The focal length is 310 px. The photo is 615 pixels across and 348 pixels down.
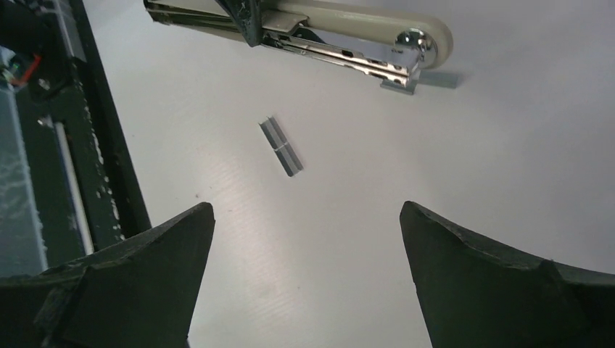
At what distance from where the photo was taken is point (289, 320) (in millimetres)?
303

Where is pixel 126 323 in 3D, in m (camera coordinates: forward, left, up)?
(0.078, 0.046, -0.038)

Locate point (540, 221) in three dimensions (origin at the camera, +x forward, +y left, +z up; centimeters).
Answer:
(25.8, -19.2, -3.9)

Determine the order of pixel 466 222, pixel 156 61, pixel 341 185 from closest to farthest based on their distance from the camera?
pixel 466 222 < pixel 341 185 < pixel 156 61

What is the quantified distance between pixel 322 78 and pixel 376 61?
5.46 inches

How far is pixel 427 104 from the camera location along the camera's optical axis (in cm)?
29.9

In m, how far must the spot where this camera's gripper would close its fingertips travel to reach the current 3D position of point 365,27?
0.132

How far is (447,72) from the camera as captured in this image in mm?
299

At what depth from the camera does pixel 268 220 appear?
1.069 feet

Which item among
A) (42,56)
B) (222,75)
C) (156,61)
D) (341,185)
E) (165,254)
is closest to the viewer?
(165,254)

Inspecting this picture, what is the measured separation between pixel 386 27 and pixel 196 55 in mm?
277

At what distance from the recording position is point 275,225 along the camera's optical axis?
32.3 cm

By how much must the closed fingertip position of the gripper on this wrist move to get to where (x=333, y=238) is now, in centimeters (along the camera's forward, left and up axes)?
(15.4, -2.5, -4.5)

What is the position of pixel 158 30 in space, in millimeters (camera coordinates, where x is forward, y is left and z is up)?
(415, 204, 194)

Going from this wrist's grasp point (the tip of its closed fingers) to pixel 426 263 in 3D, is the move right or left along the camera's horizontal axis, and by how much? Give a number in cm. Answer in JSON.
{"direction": "right", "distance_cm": 4.6}

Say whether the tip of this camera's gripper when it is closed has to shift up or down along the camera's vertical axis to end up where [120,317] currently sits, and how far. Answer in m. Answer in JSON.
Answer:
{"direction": "down", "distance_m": 0.018}

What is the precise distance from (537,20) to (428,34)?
179 millimetres

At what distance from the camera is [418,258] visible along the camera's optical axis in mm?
126

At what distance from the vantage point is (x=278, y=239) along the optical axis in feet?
1.047

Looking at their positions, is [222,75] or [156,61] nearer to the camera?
[222,75]

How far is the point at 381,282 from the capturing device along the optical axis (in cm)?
28.5

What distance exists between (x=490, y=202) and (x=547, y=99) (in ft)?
0.340

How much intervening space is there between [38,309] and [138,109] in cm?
40.5

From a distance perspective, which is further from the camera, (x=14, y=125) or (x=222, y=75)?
(x=14, y=125)

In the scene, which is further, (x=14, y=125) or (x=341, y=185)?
(x=14, y=125)

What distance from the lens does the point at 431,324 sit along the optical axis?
0.115 meters

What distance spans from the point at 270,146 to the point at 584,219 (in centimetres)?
28.8
